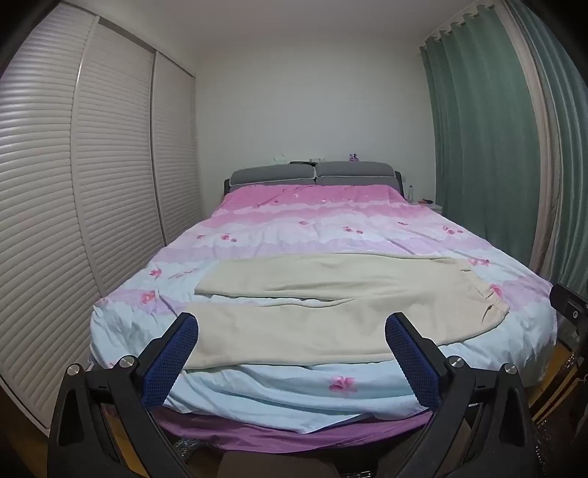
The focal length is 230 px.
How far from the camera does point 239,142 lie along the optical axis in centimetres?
241.1

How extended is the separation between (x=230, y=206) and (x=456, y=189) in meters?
2.262

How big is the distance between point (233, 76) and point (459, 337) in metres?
3.113

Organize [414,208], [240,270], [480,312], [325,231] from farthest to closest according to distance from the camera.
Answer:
[414,208] > [325,231] > [240,270] > [480,312]

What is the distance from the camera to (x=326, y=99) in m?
2.189

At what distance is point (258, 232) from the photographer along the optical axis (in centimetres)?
108.4

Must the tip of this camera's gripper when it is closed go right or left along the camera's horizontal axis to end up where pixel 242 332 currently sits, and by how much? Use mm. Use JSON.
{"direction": "left", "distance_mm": 107}

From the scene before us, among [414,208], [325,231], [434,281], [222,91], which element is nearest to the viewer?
[434,281]

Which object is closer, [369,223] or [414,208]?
[369,223]

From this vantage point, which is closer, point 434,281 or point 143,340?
point 143,340

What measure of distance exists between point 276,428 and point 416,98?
124.98 inches

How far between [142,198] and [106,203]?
440mm

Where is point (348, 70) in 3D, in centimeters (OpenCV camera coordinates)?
(69.5, -216.1, 202.0)

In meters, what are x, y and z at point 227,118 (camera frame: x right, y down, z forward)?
(-0.768, -1.583, 2.309)

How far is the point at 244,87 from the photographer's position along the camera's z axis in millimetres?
2172

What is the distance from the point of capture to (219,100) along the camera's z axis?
222.8 centimetres

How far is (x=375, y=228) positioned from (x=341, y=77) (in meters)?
2.204

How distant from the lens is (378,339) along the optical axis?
0.447m

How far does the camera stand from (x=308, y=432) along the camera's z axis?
25.4 cm

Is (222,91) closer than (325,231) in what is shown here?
No

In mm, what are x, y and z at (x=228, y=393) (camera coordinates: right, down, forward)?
(-116, 266, 346)

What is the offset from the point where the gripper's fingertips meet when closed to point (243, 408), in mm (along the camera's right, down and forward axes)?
(-78, 228, 172)

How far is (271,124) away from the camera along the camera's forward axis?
233.4cm

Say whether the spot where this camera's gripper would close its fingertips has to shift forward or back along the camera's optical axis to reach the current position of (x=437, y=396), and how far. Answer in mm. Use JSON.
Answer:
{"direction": "back", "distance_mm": 75}

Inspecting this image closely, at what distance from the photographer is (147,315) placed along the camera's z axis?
53.2cm

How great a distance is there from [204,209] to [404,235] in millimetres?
2425

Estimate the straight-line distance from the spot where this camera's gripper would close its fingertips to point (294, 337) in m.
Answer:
0.365
